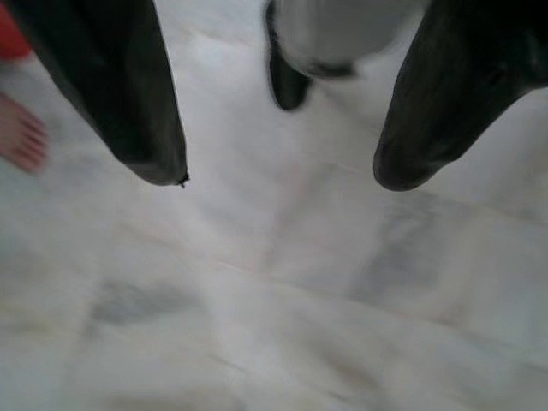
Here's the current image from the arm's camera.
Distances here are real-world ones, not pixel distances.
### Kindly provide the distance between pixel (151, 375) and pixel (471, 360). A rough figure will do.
Best guess: 709 millimetres.

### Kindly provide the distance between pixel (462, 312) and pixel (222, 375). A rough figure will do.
Best guess: 541 millimetres.

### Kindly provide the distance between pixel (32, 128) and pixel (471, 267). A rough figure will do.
Best guess: 895 millimetres.

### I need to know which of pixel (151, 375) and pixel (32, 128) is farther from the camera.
Pixel (151, 375), it's more distant.

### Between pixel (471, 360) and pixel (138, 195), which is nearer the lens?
The closer one is pixel (138, 195).

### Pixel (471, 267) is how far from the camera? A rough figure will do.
That's 738 millimetres.

